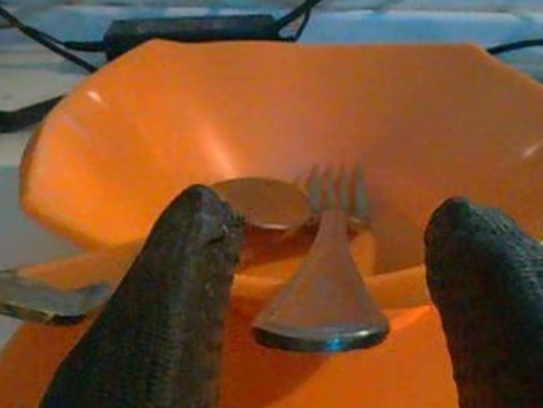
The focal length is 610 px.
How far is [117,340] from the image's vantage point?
0.068 metres

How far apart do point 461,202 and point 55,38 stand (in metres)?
0.477

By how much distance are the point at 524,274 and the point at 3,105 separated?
0.402 meters

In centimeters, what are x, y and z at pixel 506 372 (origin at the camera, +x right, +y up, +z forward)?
(2.7, -1.9, 6.9)

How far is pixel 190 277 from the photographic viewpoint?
7.8 cm

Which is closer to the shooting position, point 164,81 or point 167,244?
point 167,244

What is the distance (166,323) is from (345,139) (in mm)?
215

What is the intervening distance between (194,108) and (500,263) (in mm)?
207

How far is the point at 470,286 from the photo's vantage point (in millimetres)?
82

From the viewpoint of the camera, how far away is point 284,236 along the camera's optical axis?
228 mm

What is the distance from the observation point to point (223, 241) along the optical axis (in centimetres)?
9.5

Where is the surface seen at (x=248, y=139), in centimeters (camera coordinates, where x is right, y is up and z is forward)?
(-1.0, 2.9, 27.1)

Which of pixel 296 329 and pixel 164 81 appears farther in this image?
pixel 164 81

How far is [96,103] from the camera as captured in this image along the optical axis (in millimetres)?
235

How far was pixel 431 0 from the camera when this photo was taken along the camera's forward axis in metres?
0.486

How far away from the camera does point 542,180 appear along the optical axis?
0.206 m

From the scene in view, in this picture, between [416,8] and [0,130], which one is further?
[416,8]

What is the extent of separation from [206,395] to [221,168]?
19.7 centimetres

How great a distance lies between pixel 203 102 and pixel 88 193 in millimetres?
92

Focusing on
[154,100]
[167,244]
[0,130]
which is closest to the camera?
[167,244]

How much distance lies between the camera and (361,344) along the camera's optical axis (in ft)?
0.311

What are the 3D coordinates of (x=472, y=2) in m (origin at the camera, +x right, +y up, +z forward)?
(0.165, 0.165, 0.484)

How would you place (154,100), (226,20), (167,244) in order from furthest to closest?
(226,20) → (154,100) → (167,244)
